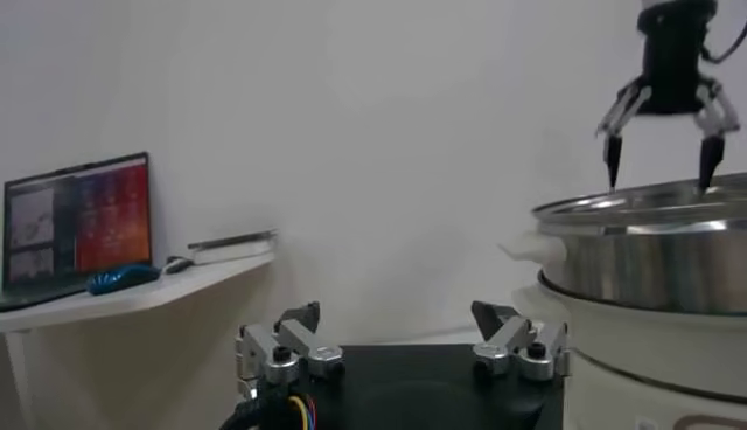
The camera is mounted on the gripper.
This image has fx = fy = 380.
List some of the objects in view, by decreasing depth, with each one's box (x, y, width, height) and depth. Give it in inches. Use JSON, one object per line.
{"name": "laptop", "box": [0, 153, 152, 159], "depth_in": 31.4}
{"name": "book", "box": [188, 230, 89, 35], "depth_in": 26.5}
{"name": "blue computer mouse", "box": [88, 264, 72, 32], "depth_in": 20.1}
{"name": "white electric steamer pot", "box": [502, 174, 245, 256], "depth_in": 10.0}

